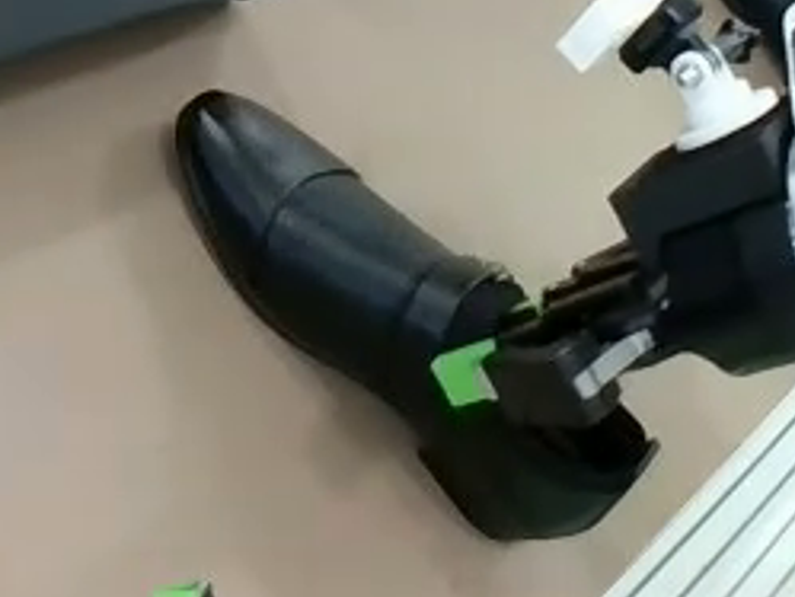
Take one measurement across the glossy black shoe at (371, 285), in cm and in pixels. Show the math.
Physical size ≈ 27.1 cm
Edge pixels: (186, 106), (606, 513)
Apparent size = √((606 - 186)² + (513 - 106)²) = 585 px
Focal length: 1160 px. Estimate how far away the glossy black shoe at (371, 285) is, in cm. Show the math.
Distance = focal length · physical size / apparent size = 1160 · 27.1 / 585 = 53.7 cm
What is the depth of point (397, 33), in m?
0.655
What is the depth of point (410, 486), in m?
0.560
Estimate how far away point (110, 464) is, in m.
0.468
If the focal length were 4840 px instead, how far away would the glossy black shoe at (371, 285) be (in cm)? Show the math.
Distance = focal length · physical size / apparent size = 4840 · 27.1 / 585 = 224.2 cm
